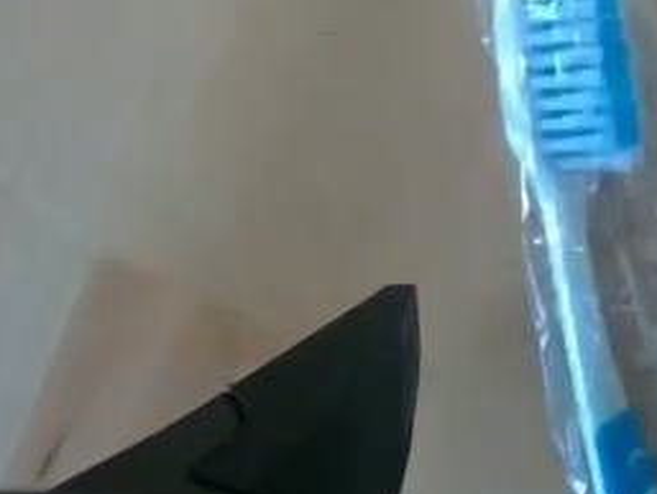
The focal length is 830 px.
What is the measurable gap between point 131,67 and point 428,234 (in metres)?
0.056

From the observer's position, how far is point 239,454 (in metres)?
0.069

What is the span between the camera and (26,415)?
6.18 inches

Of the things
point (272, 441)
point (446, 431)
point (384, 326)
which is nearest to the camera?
point (272, 441)

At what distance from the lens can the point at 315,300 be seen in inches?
5.63

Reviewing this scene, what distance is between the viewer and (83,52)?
0.146 m

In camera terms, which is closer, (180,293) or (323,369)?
(323,369)

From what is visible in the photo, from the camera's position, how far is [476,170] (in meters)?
0.134

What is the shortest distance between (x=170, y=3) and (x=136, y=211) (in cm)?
3.5

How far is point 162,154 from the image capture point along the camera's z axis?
0.478 feet

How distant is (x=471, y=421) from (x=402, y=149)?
4.6cm

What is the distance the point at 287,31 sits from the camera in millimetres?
138

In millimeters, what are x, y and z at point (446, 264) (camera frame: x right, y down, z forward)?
(20, 3, 137)

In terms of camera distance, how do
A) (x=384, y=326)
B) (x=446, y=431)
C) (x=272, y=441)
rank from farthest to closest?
(x=446, y=431) > (x=384, y=326) > (x=272, y=441)

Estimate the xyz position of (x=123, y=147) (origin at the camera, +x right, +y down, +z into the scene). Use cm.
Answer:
(-3.2, -1.7, 14.7)

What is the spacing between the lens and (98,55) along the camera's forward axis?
0.146 meters

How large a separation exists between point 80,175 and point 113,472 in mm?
89

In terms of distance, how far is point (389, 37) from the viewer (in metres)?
0.135

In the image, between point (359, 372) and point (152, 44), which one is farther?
point (152, 44)

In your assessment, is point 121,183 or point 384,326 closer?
point 384,326

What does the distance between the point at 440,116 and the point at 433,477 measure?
0.197 ft

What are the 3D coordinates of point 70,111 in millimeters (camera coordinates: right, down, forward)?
(-41, -23, 148)
